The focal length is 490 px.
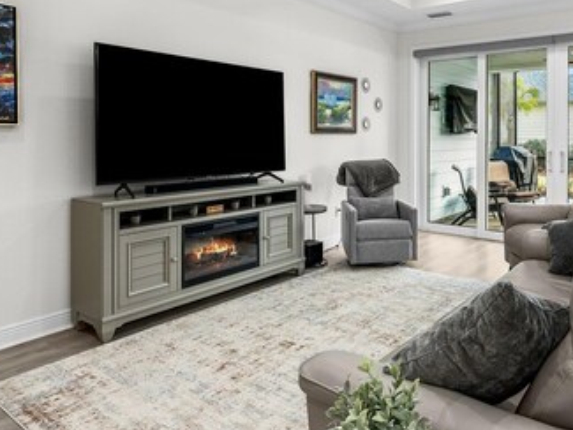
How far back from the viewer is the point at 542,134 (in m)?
4.86

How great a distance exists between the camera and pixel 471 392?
3.92 ft

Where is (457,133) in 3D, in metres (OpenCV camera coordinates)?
(2.15, -1.03, 5.73)

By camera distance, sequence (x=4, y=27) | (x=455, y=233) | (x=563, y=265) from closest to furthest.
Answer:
(x=563, y=265)
(x=4, y=27)
(x=455, y=233)

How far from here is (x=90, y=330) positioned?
11.6ft

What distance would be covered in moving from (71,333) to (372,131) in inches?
144

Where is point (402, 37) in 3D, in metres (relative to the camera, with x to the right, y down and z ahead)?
(1.49, -2.28, 5.89)

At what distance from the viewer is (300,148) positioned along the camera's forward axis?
16.2ft

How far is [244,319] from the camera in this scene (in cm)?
347

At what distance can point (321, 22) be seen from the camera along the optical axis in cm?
493

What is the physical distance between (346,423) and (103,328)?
2623mm

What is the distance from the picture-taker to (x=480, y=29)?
5.13m

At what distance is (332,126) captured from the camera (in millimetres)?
5180

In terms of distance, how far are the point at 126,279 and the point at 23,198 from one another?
763 millimetres

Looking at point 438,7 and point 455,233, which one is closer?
point 438,7

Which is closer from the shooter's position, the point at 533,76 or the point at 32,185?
the point at 32,185

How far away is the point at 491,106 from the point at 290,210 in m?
2.85

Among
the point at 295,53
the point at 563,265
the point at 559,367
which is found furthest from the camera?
the point at 295,53

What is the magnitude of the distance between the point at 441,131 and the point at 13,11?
444cm

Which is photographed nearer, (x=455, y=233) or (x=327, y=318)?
(x=327, y=318)

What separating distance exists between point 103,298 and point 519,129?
4362 mm

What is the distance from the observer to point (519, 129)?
5099 mm

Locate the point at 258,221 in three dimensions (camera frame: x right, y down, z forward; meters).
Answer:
(-0.18, 0.03, 4.08)
